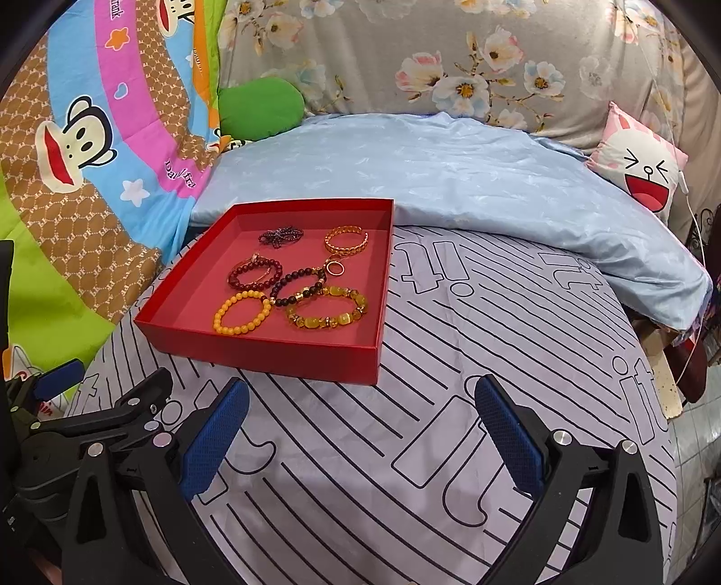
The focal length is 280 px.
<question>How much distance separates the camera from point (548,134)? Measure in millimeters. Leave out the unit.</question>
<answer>767</answer>
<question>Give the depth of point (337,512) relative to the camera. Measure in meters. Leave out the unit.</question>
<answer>0.144</answer>
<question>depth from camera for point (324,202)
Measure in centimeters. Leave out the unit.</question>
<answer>36.1</answer>
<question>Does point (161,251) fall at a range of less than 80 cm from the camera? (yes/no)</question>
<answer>yes</answer>
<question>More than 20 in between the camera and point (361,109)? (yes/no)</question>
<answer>yes</answer>
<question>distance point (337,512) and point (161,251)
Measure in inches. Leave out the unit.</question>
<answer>17.5</answer>
